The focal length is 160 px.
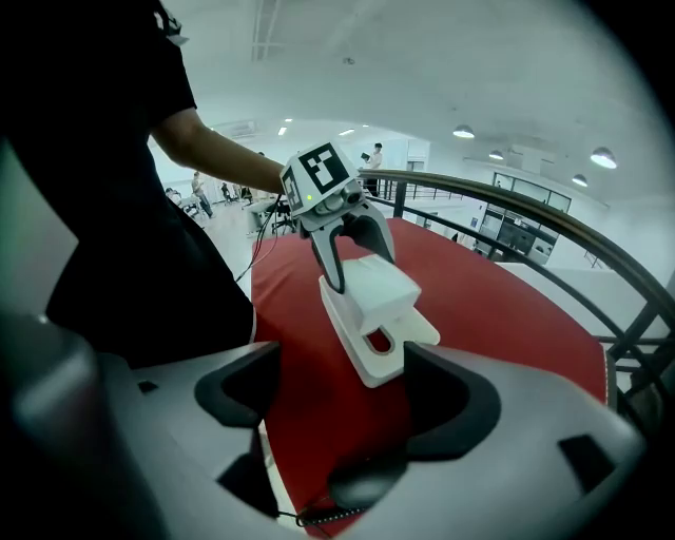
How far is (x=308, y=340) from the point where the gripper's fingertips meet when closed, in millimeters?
198

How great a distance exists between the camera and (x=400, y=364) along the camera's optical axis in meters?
0.182

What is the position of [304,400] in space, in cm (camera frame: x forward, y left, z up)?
(18.8, 5.2, -20.2)

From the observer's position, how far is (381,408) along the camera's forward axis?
0.174 metres

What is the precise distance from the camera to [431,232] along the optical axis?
2.386 ft

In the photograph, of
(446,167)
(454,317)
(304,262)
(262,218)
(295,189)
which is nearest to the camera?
(295,189)

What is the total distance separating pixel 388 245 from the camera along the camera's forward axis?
0.248 m

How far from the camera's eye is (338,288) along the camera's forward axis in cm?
21.1

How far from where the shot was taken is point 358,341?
0.214m

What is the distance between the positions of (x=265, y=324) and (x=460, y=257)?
2.206 feet

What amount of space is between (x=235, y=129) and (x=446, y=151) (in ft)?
24.562

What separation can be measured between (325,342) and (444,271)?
0.420 m

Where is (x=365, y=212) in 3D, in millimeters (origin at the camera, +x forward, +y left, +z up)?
(238, -40, 79)

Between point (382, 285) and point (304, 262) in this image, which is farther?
point (304, 262)

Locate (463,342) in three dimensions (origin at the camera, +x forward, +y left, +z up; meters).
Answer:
(0.250, -0.247, -0.158)

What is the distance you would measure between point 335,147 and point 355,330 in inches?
10.14

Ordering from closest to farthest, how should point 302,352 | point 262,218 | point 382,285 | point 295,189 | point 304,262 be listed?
point 295,189 → point 382,285 → point 302,352 → point 304,262 → point 262,218

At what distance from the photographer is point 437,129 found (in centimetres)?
358.0

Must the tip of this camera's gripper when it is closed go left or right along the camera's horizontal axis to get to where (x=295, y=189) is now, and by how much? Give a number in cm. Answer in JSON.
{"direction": "left", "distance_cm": 4.6}

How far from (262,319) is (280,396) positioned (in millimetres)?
166

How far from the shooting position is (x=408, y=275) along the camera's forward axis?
1.436 ft

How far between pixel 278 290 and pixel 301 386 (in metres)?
0.239

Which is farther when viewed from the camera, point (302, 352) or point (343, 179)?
point (302, 352)

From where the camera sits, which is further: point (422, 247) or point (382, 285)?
point (422, 247)

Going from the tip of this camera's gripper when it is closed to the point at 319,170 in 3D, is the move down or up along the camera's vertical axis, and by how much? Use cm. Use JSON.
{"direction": "up", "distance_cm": 16.5}

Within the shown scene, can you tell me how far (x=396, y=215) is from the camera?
1020mm

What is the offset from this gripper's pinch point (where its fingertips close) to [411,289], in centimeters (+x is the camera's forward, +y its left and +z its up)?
(9.0, -10.2, 1.8)
